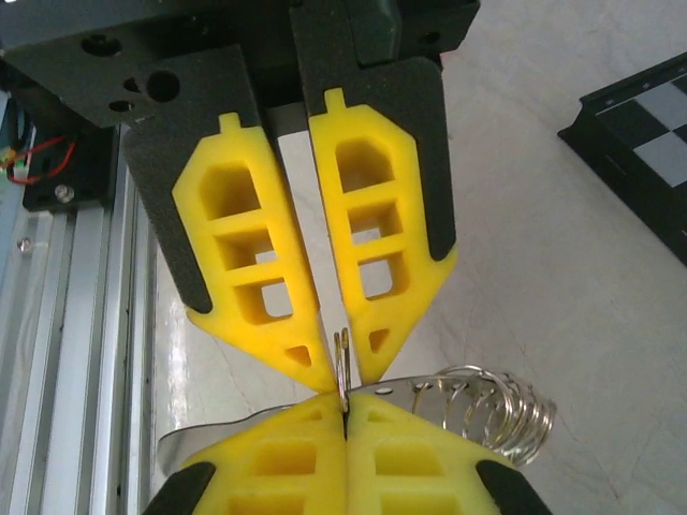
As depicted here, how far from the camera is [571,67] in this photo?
1.365ft

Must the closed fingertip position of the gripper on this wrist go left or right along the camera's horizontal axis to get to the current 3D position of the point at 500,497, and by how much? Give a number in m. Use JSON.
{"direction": "right", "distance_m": 0.020}

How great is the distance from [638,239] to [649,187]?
0.136 ft

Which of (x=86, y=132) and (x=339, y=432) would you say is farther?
(x=86, y=132)

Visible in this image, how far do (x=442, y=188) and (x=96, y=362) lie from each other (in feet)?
0.97

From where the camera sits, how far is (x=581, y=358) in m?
0.29

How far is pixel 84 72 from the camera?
8.4cm

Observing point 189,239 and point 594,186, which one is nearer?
point 189,239

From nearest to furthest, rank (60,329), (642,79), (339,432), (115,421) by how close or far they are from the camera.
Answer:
(339,432)
(115,421)
(60,329)
(642,79)

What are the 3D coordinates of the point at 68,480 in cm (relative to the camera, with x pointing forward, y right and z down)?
(25.9, -16.8, 13.7)

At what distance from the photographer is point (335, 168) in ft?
0.27

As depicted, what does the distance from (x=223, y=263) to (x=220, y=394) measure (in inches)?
8.80

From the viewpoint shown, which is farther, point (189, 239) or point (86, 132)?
point (86, 132)

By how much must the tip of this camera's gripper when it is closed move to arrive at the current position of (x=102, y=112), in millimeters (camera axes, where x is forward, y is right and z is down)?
(8, -58, -70)

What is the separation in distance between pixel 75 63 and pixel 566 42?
0.49 m

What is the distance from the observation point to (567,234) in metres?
0.33

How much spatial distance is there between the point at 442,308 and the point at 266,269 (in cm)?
24.1

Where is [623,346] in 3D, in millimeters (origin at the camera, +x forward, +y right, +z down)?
(293, 200, 61)

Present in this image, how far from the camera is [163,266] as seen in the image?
1.064ft

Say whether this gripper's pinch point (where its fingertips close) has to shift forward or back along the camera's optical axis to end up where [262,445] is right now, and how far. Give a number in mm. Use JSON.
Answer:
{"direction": "back", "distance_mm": 22}

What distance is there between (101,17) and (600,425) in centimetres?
32.6

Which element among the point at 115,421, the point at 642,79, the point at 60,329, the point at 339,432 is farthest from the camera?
the point at 642,79

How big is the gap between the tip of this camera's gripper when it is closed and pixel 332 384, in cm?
0.8

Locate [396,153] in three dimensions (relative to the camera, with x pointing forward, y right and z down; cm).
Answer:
(8.2, 1.1, -2.0)

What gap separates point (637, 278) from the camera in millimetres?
315

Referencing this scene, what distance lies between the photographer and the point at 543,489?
0.26 meters

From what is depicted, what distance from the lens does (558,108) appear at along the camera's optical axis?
391 mm
